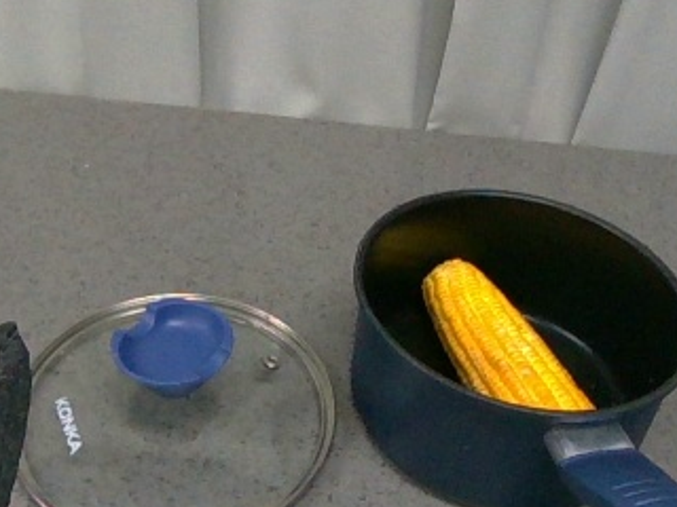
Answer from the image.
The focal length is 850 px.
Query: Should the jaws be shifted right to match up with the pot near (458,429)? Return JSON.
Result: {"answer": true}
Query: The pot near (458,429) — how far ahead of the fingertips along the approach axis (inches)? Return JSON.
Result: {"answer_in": 7.8}
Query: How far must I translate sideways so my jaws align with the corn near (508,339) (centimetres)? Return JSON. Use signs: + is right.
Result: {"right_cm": 9.7}
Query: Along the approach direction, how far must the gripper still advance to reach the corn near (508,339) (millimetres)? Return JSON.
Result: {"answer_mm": 255}
